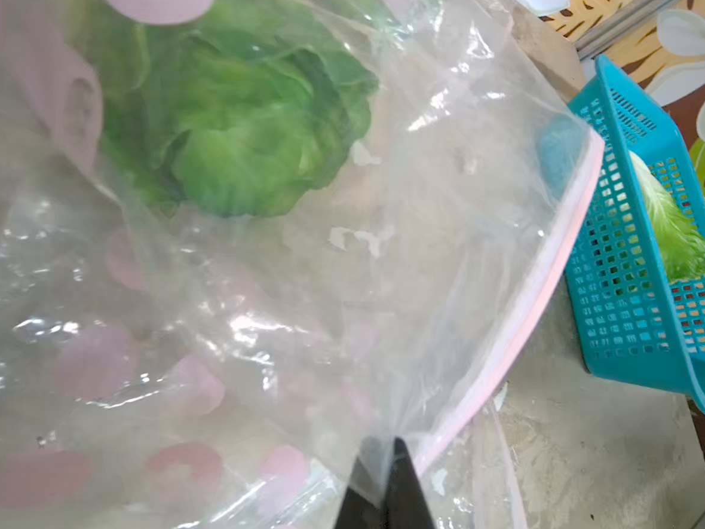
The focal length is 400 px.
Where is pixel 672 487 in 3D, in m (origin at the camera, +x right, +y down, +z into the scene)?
(0.386, 0.250, 0.469)

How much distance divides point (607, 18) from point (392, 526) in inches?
35.82

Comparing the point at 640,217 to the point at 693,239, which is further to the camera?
the point at 693,239

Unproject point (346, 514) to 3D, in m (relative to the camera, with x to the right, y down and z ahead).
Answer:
(-0.001, 0.041, 0.074)

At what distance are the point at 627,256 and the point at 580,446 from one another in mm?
179

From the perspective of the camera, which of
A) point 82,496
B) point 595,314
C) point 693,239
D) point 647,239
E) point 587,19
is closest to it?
point 82,496

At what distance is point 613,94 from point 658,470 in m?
0.425

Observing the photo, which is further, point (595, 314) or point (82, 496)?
point (595, 314)

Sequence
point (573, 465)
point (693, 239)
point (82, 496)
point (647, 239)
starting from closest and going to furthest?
point (82, 496), point (647, 239), point (573, 465), point (693, 239)

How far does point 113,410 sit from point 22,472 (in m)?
0.032

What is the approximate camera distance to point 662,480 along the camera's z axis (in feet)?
1.506

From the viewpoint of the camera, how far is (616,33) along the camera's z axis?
2.251 feet

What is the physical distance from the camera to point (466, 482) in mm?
291

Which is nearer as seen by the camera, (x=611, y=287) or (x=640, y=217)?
(x=640, y=217)

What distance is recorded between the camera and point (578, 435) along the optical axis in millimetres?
384

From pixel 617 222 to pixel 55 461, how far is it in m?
0.454

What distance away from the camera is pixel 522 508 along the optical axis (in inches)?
12.32

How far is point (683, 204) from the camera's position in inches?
20.41

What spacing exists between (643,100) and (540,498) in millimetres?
460

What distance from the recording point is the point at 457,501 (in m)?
0.282

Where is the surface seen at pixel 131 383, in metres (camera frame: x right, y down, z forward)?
(-0.097, 0.048, 0.191)

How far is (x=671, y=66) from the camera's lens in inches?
24.83

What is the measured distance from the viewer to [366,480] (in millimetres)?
82
